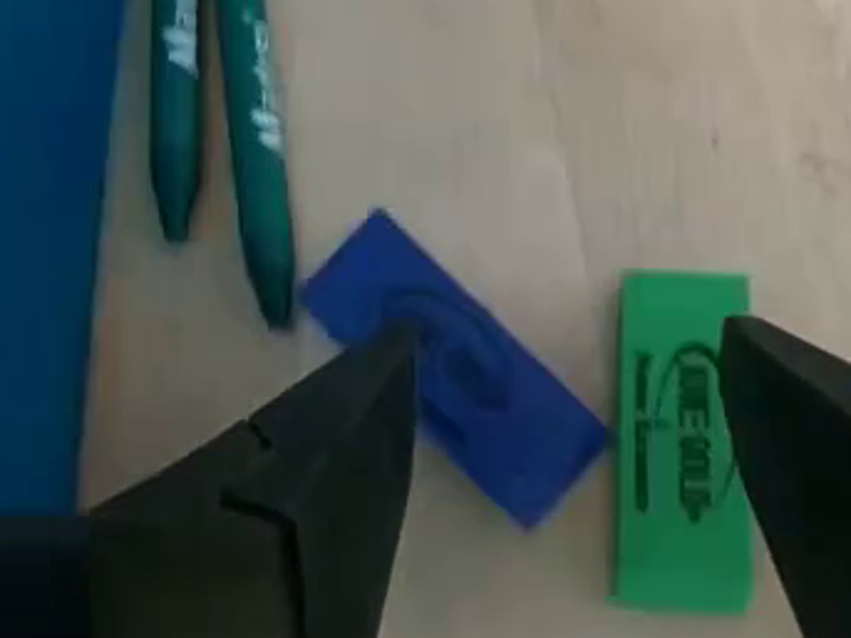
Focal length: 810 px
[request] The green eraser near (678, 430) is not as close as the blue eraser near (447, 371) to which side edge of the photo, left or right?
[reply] left
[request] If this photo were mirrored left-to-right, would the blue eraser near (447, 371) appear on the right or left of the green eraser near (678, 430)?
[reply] right
